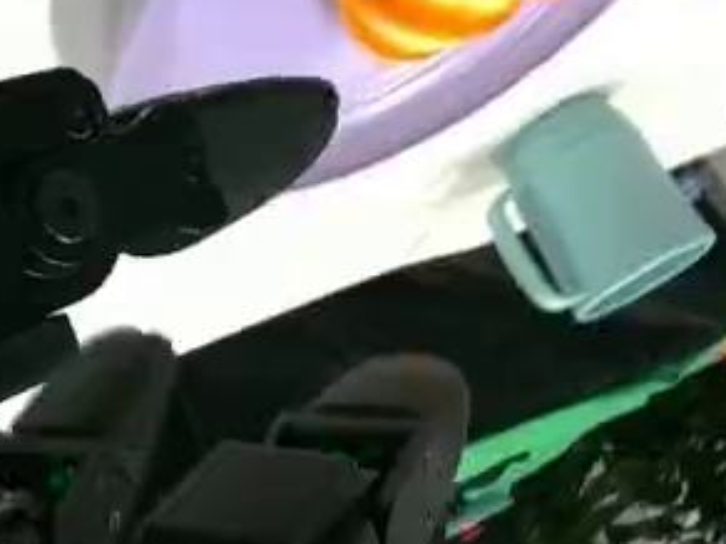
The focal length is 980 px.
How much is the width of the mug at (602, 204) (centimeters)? About 9.2cm
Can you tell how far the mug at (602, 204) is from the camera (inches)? About 18.8in
